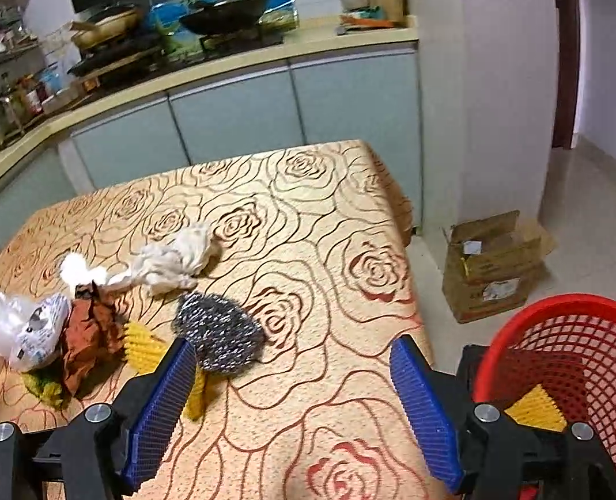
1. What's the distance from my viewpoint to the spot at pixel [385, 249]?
31.3 cm.
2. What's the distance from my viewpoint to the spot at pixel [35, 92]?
101.3 cm.
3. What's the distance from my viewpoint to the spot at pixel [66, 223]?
48.7 cm.
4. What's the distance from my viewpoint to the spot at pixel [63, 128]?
88.4 cm.
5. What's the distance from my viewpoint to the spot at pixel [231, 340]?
22.9 cm.
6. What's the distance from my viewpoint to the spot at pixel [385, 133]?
106.0 cm.
